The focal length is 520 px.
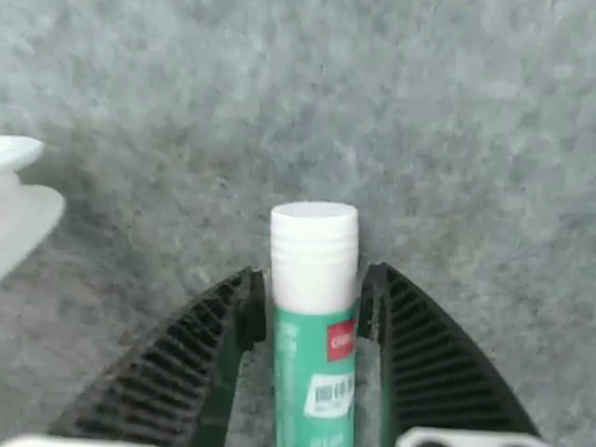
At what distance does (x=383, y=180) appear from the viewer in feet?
0.409

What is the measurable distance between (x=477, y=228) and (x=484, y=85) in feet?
0.110

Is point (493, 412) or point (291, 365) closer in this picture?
point (493, 412)

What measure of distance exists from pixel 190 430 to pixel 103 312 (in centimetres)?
6.3

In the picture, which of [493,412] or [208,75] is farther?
[208,75]

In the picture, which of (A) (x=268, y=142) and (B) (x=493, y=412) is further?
(A) (x=268, y=142)

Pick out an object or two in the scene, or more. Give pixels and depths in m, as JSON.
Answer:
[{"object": "glue stick", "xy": [314, 337], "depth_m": 0.118}]

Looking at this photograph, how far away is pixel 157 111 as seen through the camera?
12.5cm

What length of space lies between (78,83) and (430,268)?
0.315 feet

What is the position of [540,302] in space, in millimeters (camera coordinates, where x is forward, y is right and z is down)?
(128, 59, 19)

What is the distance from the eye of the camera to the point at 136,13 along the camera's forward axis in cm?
12.1

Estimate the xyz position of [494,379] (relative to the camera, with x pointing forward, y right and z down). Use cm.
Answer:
(9.2, 3.5, 2.8)

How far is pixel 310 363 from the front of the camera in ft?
0.391

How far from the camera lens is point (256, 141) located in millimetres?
125

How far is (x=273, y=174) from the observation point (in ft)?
0.413

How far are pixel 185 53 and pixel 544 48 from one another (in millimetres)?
82

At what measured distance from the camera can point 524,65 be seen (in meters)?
0.117

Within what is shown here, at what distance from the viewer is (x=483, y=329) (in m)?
0.131
